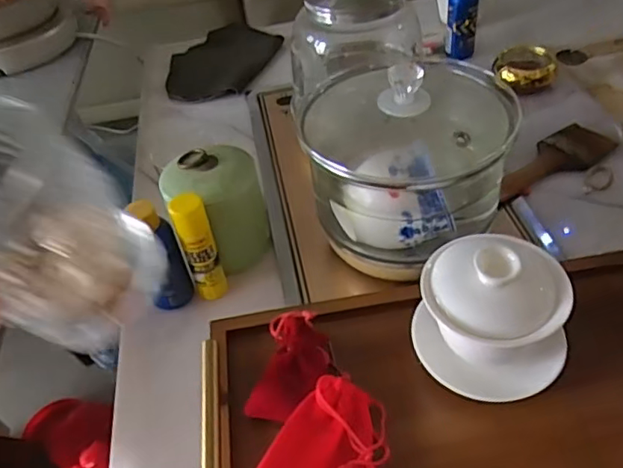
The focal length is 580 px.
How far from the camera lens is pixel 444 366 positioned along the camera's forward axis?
380 millimetres

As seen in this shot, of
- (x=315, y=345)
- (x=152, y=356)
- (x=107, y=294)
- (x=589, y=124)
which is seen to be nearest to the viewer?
(x=107, y=294)

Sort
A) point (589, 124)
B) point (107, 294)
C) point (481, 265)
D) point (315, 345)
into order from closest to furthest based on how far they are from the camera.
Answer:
1. point (107, 294)
2. point (481, 265)
3. point (315, 345)
4. point (589, 124)

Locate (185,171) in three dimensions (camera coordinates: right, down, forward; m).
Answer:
(-0.100, -0.050, 0.458)

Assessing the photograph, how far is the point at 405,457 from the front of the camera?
357 mm

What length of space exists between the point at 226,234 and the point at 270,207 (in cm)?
9.2

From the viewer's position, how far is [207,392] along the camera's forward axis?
1.178ft

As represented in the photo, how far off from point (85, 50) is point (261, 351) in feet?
1.752

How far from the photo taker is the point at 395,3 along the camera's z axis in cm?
52.7

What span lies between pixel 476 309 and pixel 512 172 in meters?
0.239

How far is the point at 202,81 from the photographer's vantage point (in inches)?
28.74

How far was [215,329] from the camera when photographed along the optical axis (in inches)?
16.86

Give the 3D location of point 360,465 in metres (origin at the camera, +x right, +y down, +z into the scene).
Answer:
(0.029, 0.137, 0.342)

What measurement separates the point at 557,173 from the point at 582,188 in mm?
27

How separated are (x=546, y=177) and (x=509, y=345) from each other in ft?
0.831

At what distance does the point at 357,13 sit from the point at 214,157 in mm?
189

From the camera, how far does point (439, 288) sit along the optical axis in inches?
14.26

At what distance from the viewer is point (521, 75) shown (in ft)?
2.116

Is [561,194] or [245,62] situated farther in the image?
[245,62]

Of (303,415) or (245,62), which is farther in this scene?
(245,62)

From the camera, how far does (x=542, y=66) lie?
64.3cm

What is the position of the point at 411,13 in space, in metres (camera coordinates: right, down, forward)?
(0.093, -0.206, 0.540)

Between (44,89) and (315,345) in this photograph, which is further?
(44,89)
